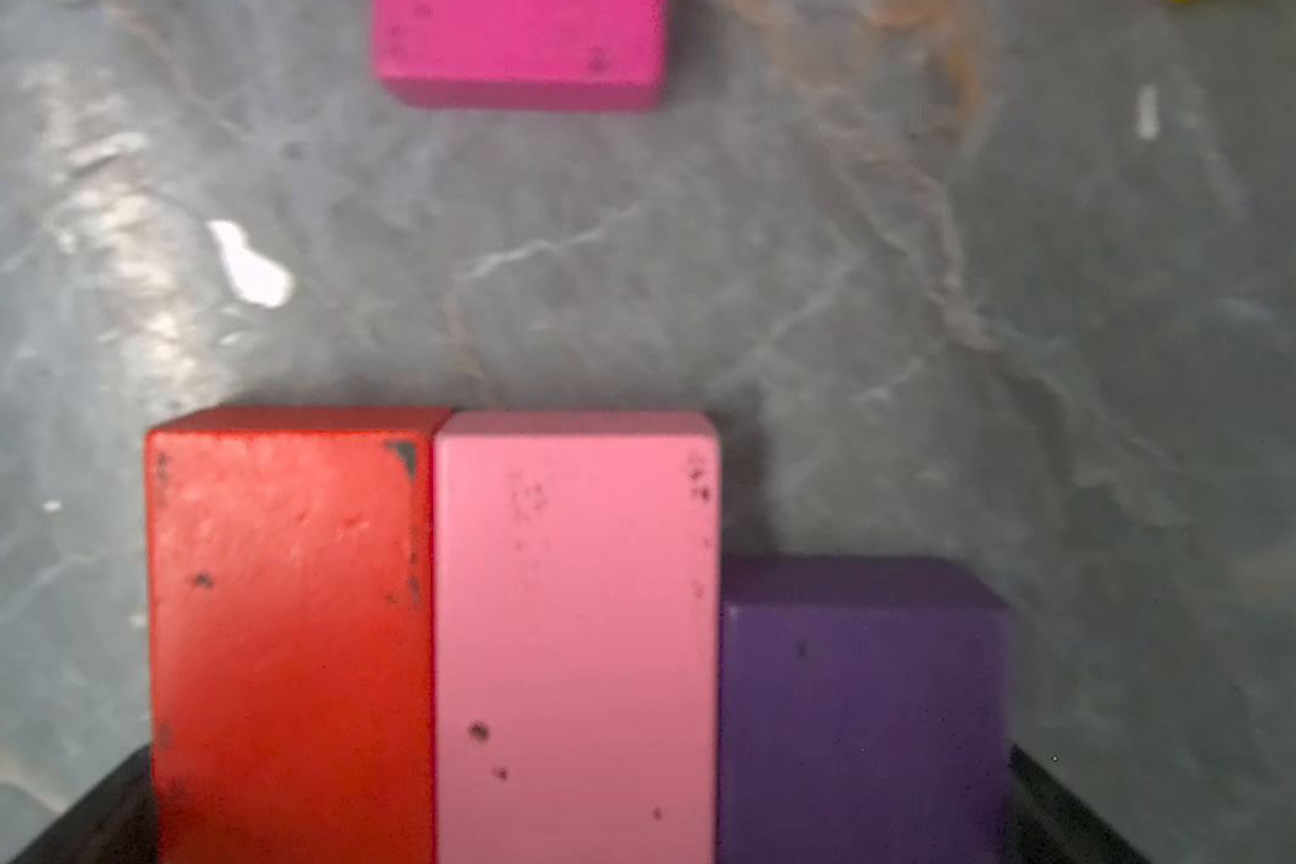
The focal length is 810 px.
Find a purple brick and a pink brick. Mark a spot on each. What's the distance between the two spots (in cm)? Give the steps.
Purple brick: at (860, 646), depth: about 8.0 cm
Pink brick: at (580, 501), depth: about 8.0 cm
Offset in the image plane: about 3.1 cm
Depth offset = 8.0 - 8.0 = 0.0 cm
Straight-line distance = sqrt(offset in the image plane^2 + depth offset^2) = sqrt(3.1^2 + 0.0^2) = 3.1 cm
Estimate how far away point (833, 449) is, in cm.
9.3
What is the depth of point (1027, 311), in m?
0.091
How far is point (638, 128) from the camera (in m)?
0.091
